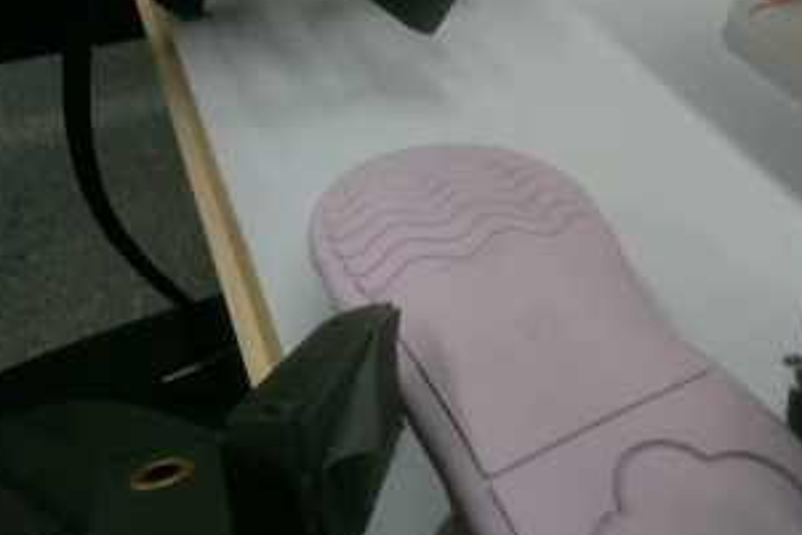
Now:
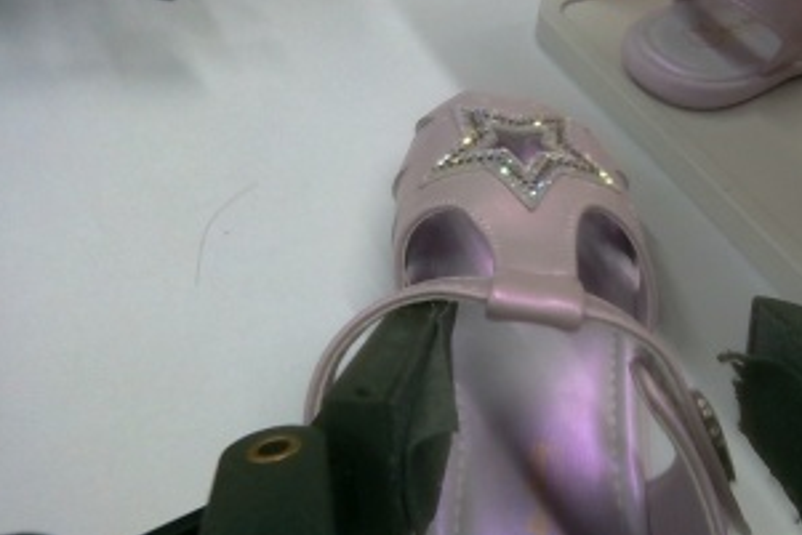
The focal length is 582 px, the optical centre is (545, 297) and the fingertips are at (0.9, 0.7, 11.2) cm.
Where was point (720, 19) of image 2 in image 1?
out of view
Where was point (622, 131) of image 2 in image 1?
out of view
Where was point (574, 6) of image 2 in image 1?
[760, 13]
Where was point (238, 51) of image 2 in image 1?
[472, 73]
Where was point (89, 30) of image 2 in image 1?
[351, 62]
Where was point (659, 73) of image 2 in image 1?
out of view
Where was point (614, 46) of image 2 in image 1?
out of view
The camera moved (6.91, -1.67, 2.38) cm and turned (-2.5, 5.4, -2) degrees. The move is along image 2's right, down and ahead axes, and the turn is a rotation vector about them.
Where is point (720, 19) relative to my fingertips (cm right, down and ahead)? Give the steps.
Same point in image 1: out of view, so can't triangulate
Estimated depth ≈ 23.7 cm
Right of the camera = (x − centre x) × depth / focal length = (720 − 545) × 23.7 / 582 = 7.1 cm
Down from the camera = (y − centre y) × depth / focal length = (19 − 297) × 23.7 / 582 = -11.3 cm
Offset = (right, down, depth) − fingertips = (7.1, -11.3, 23.7) − (0.9, 0.7, 11.2) = (6.2, -12.0, 12.5) cm
Is that point where the fingertips would close? no
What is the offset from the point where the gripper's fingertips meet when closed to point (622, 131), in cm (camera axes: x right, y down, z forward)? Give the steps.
Same point in image 1: out of view, so can't triangulate
Estimated depth ≈ 23.0 cm
Right of the camera = (x − centre x) × depth / focal length = (622 − 545) × 23.0 / 582 = 3.0 cm
Down from the camera = (y − centre y) × depth / focal length = (131 − 297) × 23.0 / 582 = -6.6 cm
Offset = (right, down, depth) − fingertips = (3.0, -6.6, 23.0) − (0.9, 0.7, 11.2) = (2.1, -7.3, 11.8) cm
Is that point where the fingertips would close? no
